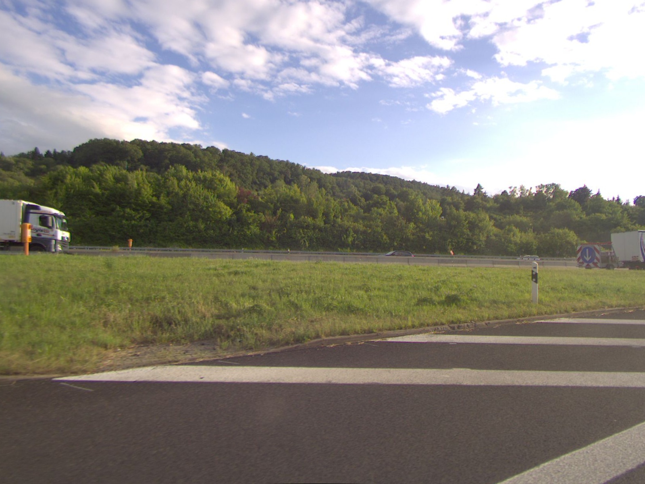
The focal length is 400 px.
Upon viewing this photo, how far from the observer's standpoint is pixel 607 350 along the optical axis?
18.9 ft

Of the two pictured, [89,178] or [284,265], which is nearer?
[284,265]

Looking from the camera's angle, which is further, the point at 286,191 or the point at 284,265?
the point at 286,191

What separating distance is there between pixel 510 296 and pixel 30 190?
3079 inches

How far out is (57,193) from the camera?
6039 centimetres

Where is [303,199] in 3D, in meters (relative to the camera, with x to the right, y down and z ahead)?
(-3.57, -7.84, 75.71)

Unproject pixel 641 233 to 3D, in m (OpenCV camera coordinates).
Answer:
(30.49, -0.73, 38.10)

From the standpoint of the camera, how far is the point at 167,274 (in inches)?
390

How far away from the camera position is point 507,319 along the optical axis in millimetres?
7874

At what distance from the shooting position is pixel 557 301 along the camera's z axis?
949cm

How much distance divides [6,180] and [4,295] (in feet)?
236

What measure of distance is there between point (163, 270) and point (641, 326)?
10607 millimetres

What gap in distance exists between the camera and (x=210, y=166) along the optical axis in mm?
75925

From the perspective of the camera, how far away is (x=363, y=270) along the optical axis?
13.1 m

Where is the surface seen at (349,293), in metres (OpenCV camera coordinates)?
(0.59, 1.08, 8.74)

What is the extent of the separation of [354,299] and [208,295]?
3.08 m

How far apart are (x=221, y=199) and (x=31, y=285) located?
62.4 meters

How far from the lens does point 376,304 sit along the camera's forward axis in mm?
7863

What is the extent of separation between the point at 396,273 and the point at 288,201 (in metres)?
63.0

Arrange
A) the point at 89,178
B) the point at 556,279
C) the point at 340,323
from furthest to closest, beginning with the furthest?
1. the point at 89,178
2. the point at 556,279
3. the point at 340,323

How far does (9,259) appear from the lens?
34.4ft

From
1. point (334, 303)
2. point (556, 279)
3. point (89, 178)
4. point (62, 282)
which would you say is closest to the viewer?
point (334, 303)

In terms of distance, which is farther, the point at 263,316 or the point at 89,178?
the point at 89,178
